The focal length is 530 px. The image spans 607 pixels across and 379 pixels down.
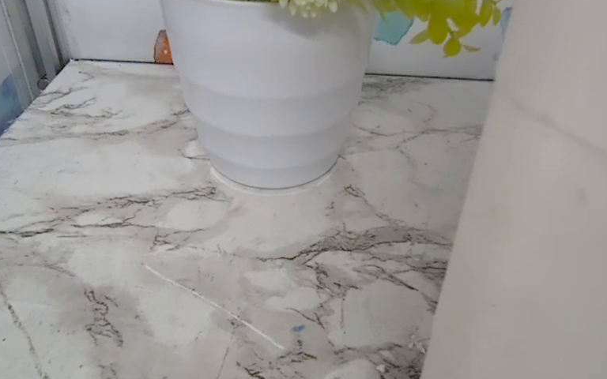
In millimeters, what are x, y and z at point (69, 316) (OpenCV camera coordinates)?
(-114, 58, 255)

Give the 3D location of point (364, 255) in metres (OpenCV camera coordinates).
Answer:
(0.033, 0.035, 0.292)

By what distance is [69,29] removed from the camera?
1.640ft

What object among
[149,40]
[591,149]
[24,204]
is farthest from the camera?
[149,40]

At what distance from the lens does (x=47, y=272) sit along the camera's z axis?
0.906ft

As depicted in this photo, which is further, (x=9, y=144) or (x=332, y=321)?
(x=9, y=144)

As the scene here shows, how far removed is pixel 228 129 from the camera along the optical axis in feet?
0.991

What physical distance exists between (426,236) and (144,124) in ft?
0.710

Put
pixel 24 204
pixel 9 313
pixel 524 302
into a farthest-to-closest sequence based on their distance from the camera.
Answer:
pixel 24 204
pixel 9 313
pixel 524 302

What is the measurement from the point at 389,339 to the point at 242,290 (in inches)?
3.03

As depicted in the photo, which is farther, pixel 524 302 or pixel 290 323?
pixel 290 323

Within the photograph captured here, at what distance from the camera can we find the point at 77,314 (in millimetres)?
255

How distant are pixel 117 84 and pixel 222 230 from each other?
198 millimetres

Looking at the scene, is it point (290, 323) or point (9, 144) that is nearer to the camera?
point (290, 323)

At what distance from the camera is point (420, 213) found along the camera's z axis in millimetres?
321

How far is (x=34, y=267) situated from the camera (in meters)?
0.278

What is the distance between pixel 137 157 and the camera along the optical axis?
1.170 feet

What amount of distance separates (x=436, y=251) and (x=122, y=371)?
17.3 centimetres

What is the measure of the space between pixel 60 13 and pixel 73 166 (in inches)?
8.37

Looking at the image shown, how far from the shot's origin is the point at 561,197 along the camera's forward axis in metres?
0.112

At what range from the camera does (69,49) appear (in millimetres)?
512

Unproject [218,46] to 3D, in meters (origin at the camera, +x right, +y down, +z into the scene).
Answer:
(-0.042, -0.065, 0.266)
